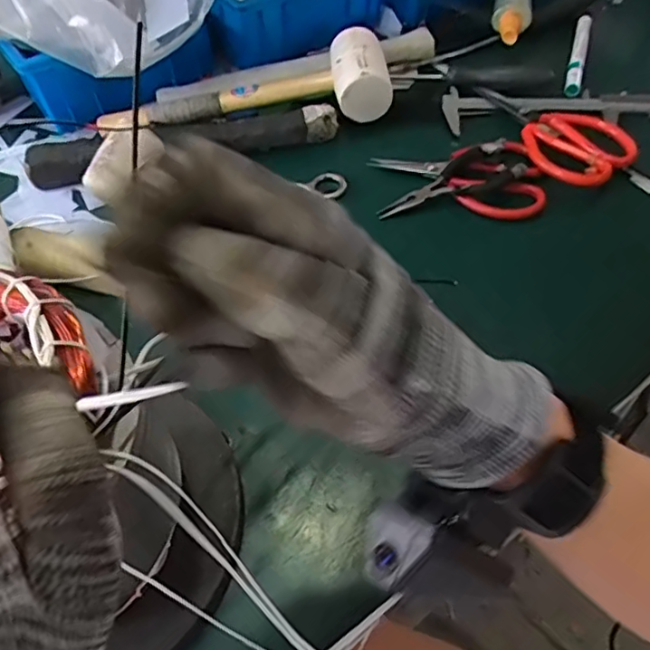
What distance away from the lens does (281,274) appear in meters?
0.167

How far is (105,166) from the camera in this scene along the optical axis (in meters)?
0.515

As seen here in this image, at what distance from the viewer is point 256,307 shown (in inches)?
6.60

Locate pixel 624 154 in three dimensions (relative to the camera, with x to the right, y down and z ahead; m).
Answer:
(0.268, -0.153, 0.540)

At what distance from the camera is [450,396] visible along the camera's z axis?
0.184 metres

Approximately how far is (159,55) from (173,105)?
5.1 centimetres

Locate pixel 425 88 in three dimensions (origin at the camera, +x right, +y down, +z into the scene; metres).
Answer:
(0.105, -0.245, 0.623)

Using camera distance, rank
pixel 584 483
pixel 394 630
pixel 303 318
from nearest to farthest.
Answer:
pixel 303 318
pixel 584 483
pixel 394 630

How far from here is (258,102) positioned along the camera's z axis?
59.6cm

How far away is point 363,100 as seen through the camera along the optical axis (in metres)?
0.568

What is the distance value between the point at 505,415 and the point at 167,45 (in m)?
0.496

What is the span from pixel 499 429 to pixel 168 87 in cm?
57.9

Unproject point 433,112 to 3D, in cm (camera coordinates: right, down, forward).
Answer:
(10.9, -21.4, 60.6)

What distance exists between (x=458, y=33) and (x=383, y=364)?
61.9 cm

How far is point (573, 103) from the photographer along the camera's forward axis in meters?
0.594

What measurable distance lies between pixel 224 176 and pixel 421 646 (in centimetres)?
46.7

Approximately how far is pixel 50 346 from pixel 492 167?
417 millimetres

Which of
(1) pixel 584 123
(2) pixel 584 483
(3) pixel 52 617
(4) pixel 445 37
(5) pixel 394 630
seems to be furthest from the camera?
(4) pixel 445 37

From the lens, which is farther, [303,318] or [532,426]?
[532,426]

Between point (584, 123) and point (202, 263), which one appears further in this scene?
point (584, 123)

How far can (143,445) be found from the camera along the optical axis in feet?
1.149

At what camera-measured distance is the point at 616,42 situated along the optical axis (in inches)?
29.23

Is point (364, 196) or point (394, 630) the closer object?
point (394, 630)
